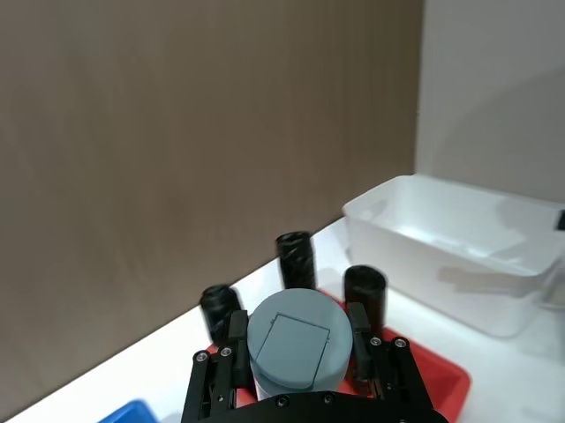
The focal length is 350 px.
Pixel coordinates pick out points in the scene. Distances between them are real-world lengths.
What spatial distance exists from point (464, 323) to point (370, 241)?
17.6 centimetres

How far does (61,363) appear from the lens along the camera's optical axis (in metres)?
0.464

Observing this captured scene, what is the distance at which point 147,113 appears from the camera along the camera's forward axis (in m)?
0.454

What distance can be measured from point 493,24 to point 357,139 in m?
0.361

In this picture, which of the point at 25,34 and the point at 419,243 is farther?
the point at 419,243

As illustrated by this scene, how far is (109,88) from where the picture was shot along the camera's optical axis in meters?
0.415

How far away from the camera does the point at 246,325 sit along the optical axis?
17.2 centimetres

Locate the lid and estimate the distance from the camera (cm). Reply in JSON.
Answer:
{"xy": [294, 342], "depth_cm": 16.4}

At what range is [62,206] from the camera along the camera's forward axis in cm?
41.6

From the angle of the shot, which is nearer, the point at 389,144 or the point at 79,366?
the point at 79,366

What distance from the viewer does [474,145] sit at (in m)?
0.839

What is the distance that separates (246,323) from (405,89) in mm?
819

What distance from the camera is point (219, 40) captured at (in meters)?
0.492

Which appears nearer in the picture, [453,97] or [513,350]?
[513,350]

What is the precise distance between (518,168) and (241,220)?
645 millimetres

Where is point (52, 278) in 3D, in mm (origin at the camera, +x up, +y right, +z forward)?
(-89, -289, 429)

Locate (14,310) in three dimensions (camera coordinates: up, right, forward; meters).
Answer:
(-0.125, -0.322, 0.411)

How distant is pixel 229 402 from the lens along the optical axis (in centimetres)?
14.6
